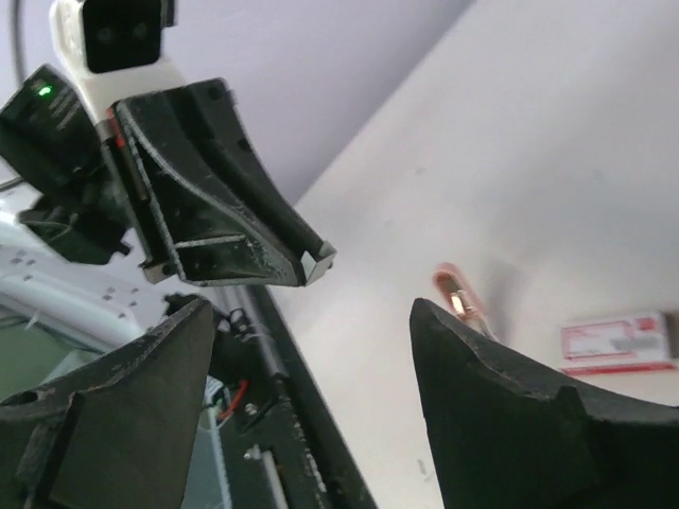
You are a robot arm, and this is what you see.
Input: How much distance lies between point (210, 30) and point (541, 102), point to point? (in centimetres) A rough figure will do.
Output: 51
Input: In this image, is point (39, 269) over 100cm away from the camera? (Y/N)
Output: N
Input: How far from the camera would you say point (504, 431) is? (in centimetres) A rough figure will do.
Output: 8
